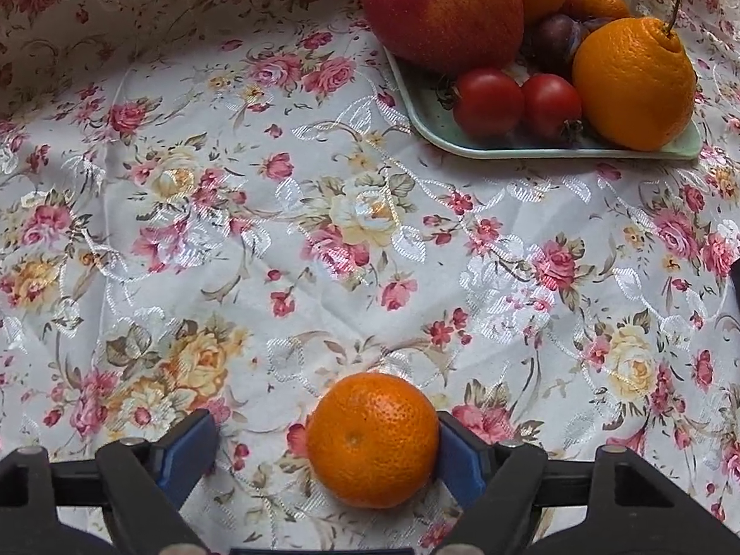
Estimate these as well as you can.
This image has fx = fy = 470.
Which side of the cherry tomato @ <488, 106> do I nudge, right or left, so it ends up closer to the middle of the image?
right
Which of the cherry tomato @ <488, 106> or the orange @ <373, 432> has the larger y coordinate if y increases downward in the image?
the orange
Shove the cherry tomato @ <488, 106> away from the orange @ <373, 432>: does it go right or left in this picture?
right
